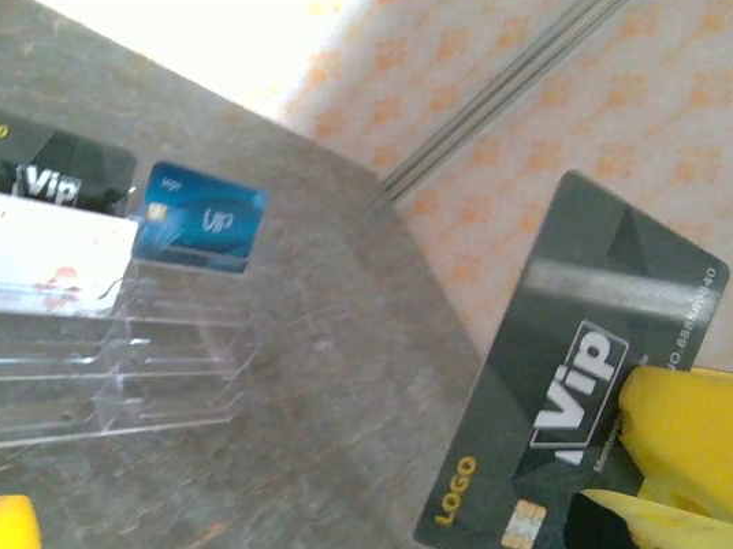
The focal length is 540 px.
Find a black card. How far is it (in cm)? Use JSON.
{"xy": [616, 294], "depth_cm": 11.8}
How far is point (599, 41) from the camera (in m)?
0.749
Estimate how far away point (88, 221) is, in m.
0.261
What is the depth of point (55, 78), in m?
0.464
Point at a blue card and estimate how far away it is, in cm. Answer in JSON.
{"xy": [198, 219], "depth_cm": 32.1}
